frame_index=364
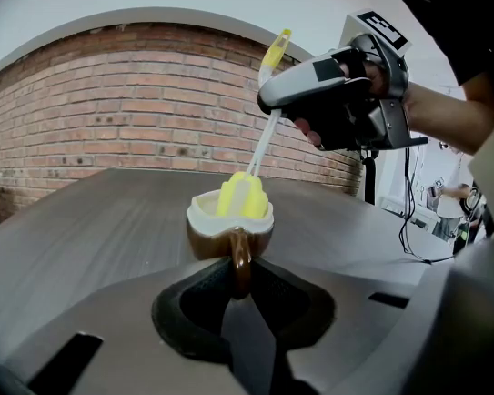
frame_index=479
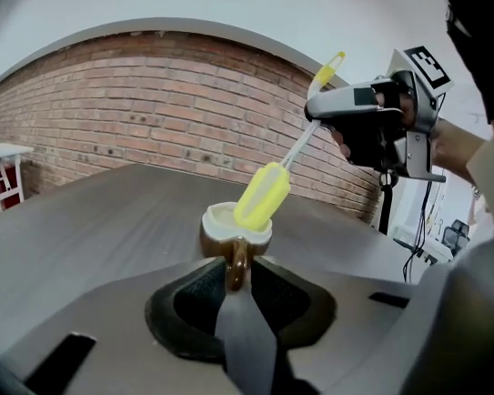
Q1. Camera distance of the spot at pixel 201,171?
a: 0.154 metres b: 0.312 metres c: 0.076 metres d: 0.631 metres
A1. d

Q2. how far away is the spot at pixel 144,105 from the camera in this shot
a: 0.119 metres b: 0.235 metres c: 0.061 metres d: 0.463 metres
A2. d

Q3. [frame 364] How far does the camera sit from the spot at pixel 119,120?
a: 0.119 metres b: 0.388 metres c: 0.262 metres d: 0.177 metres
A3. b

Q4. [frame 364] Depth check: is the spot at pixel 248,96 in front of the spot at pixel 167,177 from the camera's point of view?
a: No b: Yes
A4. a

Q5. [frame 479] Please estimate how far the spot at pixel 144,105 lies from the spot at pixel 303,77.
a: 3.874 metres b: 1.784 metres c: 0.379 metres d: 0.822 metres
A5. d

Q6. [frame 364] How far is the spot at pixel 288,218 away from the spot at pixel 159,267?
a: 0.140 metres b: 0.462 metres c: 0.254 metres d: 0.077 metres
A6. c

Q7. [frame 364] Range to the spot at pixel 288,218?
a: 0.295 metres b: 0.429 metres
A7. a

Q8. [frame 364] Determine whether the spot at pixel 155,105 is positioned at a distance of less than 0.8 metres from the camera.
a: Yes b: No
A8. a

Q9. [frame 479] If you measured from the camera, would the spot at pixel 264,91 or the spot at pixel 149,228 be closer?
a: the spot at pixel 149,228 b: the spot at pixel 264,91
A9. a

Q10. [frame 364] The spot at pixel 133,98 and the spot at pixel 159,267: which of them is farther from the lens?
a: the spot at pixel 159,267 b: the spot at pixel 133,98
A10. b

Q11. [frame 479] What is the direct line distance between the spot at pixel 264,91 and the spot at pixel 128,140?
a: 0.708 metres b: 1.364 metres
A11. a

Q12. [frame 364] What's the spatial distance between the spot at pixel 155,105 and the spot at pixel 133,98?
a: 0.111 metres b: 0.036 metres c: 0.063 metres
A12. a

